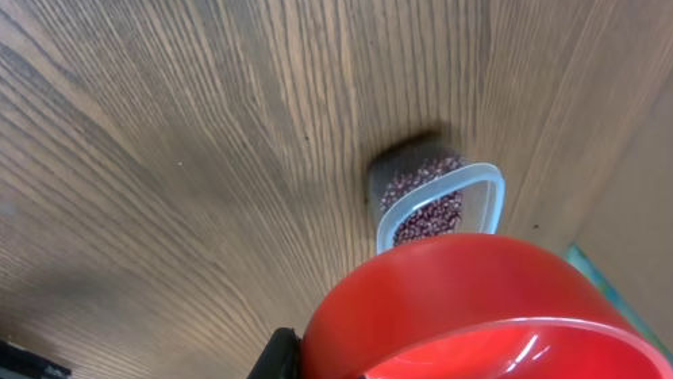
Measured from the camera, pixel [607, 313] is 8 cm away.
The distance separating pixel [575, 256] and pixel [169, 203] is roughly 75 cm.
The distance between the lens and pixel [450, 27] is 33 cm.
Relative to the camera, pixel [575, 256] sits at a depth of 82 cm.
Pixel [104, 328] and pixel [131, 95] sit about 28 cm from each other.
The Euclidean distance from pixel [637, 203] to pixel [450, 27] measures 47 cm.
